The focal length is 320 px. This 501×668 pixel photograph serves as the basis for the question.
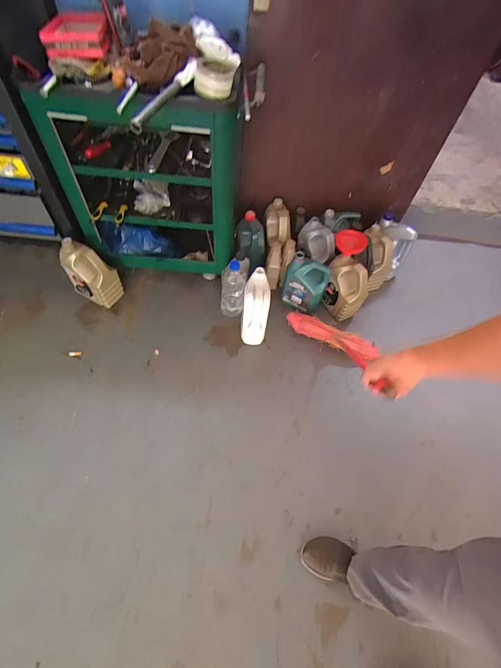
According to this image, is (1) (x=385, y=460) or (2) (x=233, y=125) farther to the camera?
(1) (x=385, y=460)

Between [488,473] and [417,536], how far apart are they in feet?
1.30

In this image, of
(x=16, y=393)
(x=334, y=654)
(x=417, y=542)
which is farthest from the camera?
(x=16, y=393)

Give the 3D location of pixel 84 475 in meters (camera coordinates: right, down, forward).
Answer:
(-0.553, 0.471, 1.072)

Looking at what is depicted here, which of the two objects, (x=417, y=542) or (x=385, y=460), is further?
(x=385, y=460)

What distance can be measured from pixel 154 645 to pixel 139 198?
4.879 ft

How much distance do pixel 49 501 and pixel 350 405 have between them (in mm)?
1102

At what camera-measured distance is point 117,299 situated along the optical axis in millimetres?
1475

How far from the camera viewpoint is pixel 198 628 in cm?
90.7

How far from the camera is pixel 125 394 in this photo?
1.24 m

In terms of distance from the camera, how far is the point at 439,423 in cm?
129.4

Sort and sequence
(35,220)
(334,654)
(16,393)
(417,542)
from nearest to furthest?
(334,654), (417,542), (16,393), (35,220)

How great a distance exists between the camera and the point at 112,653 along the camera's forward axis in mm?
856

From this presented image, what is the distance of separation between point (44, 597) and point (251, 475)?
66.4cm

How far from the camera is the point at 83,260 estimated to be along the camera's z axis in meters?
1.29

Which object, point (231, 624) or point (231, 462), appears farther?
point (231, 462)

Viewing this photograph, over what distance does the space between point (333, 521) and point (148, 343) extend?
0.97m

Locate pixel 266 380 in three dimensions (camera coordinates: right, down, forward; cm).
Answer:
(6.7, 19.2, 132.0)

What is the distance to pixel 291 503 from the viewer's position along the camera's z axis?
3.574ft

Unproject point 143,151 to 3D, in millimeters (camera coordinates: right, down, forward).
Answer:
(-412, -698, 1232)

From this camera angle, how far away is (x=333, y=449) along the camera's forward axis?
4.011 ft

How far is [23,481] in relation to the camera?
101.2 centimetres

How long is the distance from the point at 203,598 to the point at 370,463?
0.71m
